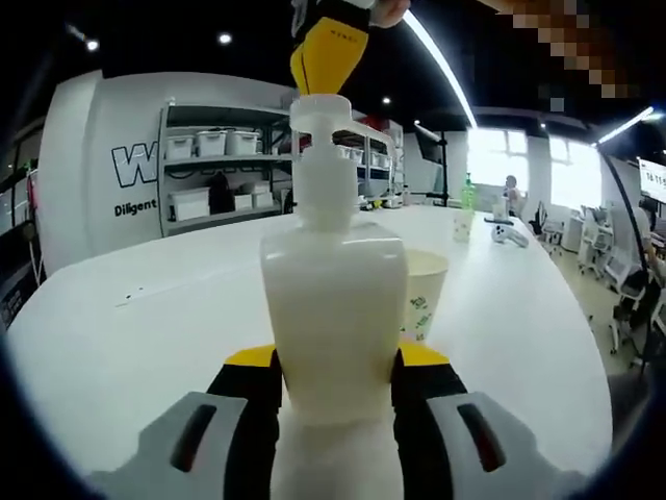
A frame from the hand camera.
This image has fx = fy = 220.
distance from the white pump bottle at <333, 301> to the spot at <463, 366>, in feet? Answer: 0.5 ft
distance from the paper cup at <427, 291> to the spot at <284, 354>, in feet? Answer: 0.4 ft
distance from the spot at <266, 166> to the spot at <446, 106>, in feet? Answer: 13.8 ft
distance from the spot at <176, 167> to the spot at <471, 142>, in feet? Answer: 18.9 ft
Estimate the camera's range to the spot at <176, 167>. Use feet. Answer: 5.5 ft
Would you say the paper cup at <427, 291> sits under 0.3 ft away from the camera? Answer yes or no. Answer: no
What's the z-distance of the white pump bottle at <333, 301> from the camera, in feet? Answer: 0.3 ft
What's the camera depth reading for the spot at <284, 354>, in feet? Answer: 0.3 ft
